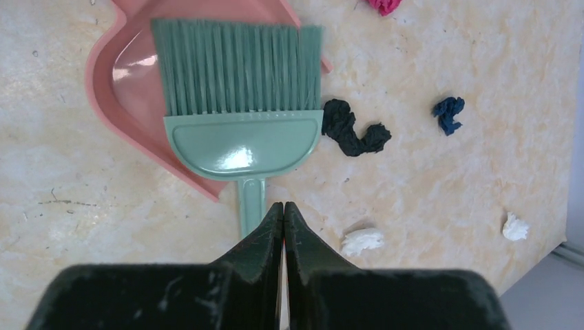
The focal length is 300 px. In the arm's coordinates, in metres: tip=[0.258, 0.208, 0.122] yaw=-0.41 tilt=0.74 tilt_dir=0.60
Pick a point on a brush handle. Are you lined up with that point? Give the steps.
Brush handle: pixel (250, 185)
Going straight down, the gripper lands at: (241, 171)
Gap right in the picture: about 0.010 m
Gap up in the picture: about -0.014 m
Picture right, in the arm's axes = (cos(yaw), sin(yaw)) = (cos(-0.41), sin(-0.41)) = (0.917, -0.399)
Picture up, in the arm's axes = (-sin(yaw), cos(yaw)) = (0.399, 0.917)
Move = gap right * picture right + gap up * picture up = 0.010 * (0.917, -0.399) + (-0.014) * (0.399, 0.917) = (0.004, -0.017) m
Target = tip + move = (0.258, 0.208) + (0.004, -0.017) = (0.262, 0.191) m
Distance to move = sqrt(0.004^2 + (-0.017)^2) = 0.017 m
Lined up (within 0.02 m)? 0.017 < 0.02, so yes
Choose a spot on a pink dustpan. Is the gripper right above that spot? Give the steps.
Pink dustpan: pixel (122, 75)
Going straight down, the gripper lands at: (241, 171)
Gap right in the picture: about -0.069 m
Gap up in the picture: about 0.066 m
Picture right, in the arm's axes = (cos(yaw), sin(yaw)) = (cos(-0.41), sin(-0.41)) = (0.917, -0.399)
Picture up, in the arm's axes = (-sin(yaw), cos(yaw)) = (0.399, 0.917)
Move = gap right * picture right + gap up * picture up = -0.069 * (0.917, -0.399) + 0.066 * (0.399, 0.917) = (-0.037, 0.088) m
Target = tip + move = (0.258, 0.208) + (-0.037, 0.088) = (0.221, 0.296) m
Distance to move = sqrt((-0.037)^2 + 0.088^2) = 0.095 m
Lined up (within 0.02 m)? 0.095 >= 0.02, so no
